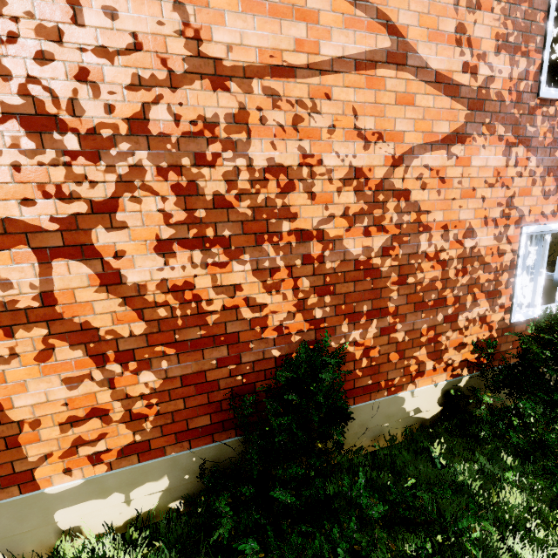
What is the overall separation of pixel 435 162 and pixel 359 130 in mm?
1064

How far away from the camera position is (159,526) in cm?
300

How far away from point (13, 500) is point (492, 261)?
5972mm

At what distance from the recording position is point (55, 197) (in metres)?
2.25

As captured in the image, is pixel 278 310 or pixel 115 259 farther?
pixel 278 310

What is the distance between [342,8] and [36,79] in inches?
106

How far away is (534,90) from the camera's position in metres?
3.50

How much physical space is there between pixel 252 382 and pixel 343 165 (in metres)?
2.53

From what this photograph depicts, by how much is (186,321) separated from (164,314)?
0.21m

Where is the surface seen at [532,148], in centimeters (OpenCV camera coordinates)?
(333, -171, 366)

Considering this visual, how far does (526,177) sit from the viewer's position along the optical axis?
3725 millimetres

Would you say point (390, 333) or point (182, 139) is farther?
point (390, 333)

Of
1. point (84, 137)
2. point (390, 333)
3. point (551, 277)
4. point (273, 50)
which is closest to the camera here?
point (84, 137)

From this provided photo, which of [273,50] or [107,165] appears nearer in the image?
[107,165]

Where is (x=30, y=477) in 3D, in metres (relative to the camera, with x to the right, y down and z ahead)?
(-2.30, 1.84, 2.58)

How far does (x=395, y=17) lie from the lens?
9.21ft

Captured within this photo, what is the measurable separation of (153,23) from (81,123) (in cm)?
98

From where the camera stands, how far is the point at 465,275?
372 cm

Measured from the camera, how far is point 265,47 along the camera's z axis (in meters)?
2.51

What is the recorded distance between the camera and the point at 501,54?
326 centimetres

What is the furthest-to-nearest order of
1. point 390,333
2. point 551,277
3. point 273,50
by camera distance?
point 551,277
point 390,333
point 273,50

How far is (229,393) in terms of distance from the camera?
3.02 metres

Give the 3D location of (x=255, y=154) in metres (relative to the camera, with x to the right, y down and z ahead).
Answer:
(-0.22, -1.18, 2.65)
